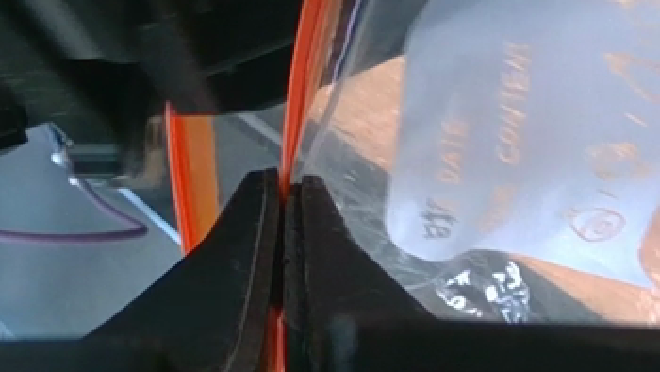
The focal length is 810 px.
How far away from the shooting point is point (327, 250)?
0.105 m

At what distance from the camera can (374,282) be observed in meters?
0.095

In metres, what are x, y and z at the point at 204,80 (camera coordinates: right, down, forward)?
(-0.024, -0.021, 0.155)

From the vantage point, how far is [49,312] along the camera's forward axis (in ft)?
2.715

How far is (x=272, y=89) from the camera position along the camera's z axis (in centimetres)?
17.0

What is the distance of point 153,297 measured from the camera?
0.294 ft

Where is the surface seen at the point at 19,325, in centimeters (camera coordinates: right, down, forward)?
(-34.2, 15.2, 89.6)

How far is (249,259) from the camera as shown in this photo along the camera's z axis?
0.332ft

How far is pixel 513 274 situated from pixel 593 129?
8.3 centimetres

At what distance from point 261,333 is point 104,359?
0.149 feet

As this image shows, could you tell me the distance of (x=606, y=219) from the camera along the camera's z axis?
0.350 meters

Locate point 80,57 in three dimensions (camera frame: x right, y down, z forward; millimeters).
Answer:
(-42, -21, 131)

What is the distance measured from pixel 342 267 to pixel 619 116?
0.258 metres

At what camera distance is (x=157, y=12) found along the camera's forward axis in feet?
0.427

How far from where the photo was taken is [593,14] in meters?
0.316
